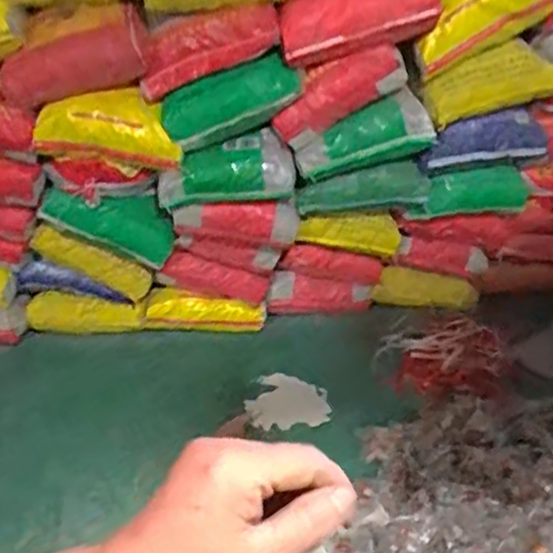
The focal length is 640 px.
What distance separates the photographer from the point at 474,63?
1.65 metres

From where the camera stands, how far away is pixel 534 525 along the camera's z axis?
1.36 m

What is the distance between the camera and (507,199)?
1937 millimetres

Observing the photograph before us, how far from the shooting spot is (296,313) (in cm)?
217.1

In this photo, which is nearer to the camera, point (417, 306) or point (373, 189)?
point (373, 189)

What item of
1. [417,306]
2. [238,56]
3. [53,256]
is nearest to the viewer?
[238,56]

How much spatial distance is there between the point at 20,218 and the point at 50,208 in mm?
116

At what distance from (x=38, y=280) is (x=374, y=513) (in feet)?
4.11

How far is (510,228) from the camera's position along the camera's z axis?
6.593ft

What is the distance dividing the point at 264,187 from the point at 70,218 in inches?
23.10

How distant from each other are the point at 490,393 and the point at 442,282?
1.606 ft

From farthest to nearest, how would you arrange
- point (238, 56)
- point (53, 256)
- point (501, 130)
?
point (53, 256) → point (501, 130) → point (238, 56)

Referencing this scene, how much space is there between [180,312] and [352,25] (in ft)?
3.41

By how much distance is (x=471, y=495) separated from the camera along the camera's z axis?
139.9cm

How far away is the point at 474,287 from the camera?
221.0cm

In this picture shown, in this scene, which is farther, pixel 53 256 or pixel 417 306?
pixel 417 306

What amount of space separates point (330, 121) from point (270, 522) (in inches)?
57.66

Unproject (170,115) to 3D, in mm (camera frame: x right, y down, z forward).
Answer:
(-265, -402, 1605)

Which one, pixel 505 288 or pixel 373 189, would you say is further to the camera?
pixel 505 288

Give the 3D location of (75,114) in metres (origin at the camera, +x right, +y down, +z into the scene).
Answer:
(-0.505, -0.408, 1.617)

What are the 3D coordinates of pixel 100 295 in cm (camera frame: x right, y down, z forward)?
(-56.9, 6.2, 207.6)

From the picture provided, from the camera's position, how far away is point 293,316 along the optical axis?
2.19 metres

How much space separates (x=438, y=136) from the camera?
1730mm
